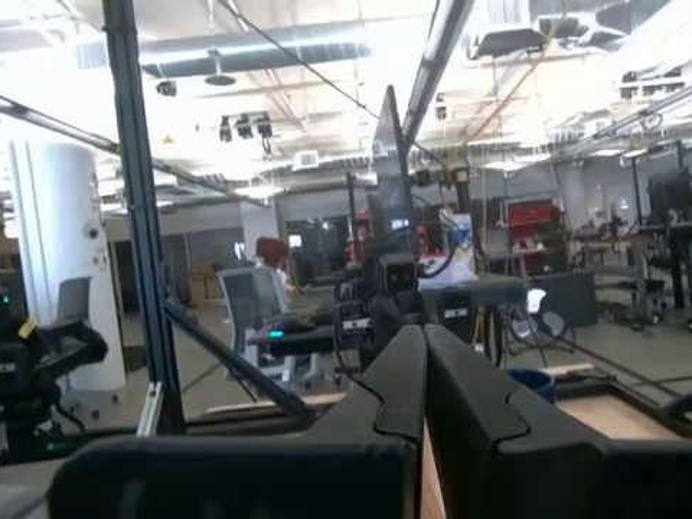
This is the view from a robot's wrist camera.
1. Estimate the real-world distance between the surface at <470, 118> and the surface at <195, 228>.
2.72 m.
2. Tell me if the surface at <482, 159> is nearer to the camera than 6.8 m.
Yep.
3. How far off is the surface at <482, 159> from the surface at <209, 45>?
2.46 m.
4. how far away is the surface at <209, 45> from the camera in this shot
3.30 m.
5. From this vantage point, how far off is the surface at <195, 228>?
4.34 m.
6. Is the surface at <424, 105> in excess of 2 m from the lens?
Yep.
7. Say whether the surface at <682, 215> is located less than 1.9 m from the camera that shot this.
Nope.
